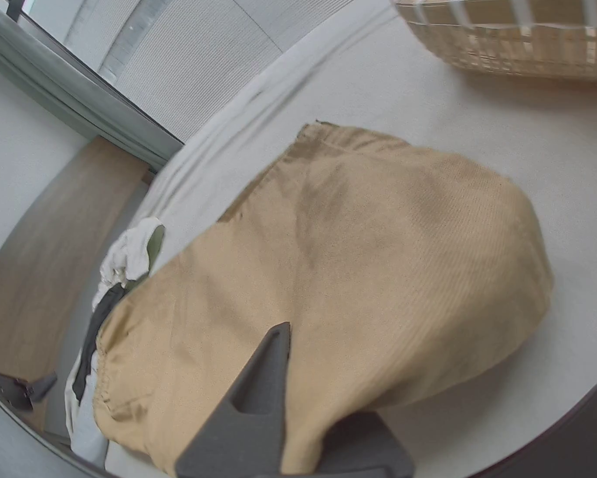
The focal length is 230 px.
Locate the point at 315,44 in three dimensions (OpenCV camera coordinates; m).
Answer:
(0.052, -0.531, 0.485)

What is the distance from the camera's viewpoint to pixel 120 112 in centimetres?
89.5

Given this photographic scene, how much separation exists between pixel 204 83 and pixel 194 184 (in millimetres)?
852

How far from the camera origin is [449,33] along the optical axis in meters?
0.08

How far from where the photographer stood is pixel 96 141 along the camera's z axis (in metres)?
0.95

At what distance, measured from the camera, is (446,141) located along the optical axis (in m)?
0.12

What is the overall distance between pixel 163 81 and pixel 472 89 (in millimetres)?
1371

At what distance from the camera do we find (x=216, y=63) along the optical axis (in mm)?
878

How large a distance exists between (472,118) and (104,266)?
76.1 centimetres

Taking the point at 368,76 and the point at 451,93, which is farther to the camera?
the point at 368,76

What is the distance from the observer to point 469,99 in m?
0.12

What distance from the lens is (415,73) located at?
0.549ft

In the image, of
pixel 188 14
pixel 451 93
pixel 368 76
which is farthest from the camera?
pixel 188 14

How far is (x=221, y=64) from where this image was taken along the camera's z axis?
2.894ft

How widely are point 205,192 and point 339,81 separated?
0.972ft

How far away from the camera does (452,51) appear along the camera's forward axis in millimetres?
100

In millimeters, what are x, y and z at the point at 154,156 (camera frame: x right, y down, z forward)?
(-866, -472, 1149)

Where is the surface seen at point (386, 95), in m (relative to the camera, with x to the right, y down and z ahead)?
(0.086, -0.135, 0.181)

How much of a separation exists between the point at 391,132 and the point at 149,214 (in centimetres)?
83.0

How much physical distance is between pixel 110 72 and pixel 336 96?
4.755 ft

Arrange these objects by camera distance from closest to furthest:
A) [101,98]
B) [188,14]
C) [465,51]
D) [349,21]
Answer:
[465,51] < [349,21] < [188,14] < [101,98]

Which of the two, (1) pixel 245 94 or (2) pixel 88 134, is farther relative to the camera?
(2) pixel 88 134

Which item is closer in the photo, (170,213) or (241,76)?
(170,213)
